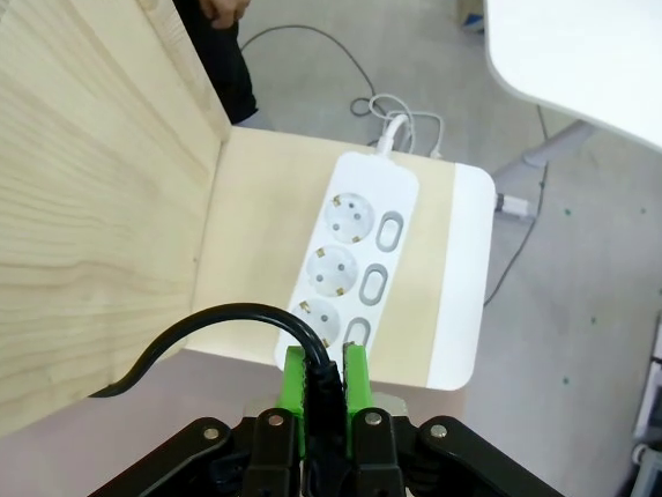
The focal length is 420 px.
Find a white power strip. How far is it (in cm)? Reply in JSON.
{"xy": [351, 266], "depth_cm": 31.0}
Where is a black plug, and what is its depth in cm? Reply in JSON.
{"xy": [319, 393], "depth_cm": 13.2}
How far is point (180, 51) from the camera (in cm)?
21.0
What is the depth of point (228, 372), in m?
0.391
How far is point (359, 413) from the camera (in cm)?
10.5
